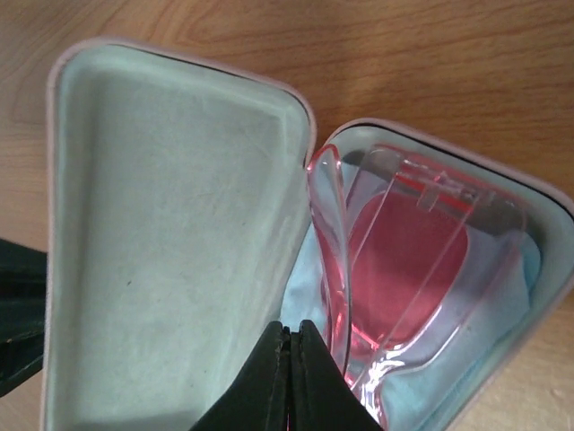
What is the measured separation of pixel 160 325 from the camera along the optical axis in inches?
5.22

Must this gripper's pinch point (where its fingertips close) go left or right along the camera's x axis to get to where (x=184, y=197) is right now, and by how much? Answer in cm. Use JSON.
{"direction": "left", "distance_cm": 3.4}

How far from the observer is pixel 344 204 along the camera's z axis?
11.2cm

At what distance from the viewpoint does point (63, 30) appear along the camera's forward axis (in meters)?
0.22

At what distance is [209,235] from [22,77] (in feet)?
0.83

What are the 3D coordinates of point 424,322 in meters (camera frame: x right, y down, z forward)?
(0.041, 0.032, 0.104)

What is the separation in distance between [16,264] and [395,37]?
15.6 cm

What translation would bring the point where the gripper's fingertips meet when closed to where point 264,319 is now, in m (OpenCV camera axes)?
(-0.010, 0.008, 0.040)

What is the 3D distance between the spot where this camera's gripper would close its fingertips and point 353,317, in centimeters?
3.0

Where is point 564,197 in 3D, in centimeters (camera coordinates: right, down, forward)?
(6.6, -0.4, 8.3)

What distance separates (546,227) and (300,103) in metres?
0.07

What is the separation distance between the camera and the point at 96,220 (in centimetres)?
10.5

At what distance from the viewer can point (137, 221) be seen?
110 mm

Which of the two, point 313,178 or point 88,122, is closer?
point 88,122

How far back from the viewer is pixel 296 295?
12.8 cm

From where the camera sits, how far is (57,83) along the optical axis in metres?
0.08

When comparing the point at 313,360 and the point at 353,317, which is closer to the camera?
the point at 313,360

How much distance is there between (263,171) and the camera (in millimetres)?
115

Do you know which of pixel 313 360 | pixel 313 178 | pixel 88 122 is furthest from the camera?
pixel 313 178

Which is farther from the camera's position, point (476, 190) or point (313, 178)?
point (313, 178)

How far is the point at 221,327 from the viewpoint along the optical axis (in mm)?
142

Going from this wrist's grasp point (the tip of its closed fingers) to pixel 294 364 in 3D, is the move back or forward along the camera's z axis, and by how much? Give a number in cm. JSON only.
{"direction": "back", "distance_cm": 2.5}

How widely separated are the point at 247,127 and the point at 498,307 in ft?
0.28

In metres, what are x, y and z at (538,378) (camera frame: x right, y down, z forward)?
(0.068, 0.044, 0.094)

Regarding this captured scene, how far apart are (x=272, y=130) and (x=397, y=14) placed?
0.161 feet

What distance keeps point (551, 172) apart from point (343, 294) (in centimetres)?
6.7

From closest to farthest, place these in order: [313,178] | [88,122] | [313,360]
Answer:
1. [313,360]
2. [88,122]
3. [313,178]
